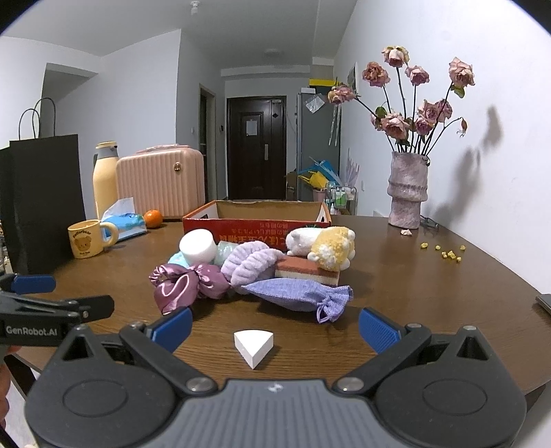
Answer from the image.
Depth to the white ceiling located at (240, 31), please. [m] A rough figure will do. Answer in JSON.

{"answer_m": 2.5}

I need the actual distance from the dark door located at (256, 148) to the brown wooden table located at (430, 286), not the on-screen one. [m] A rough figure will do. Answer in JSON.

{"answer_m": 4.9}

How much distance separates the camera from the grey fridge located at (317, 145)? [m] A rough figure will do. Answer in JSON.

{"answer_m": 3.1}

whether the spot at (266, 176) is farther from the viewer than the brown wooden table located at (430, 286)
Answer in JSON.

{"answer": true}

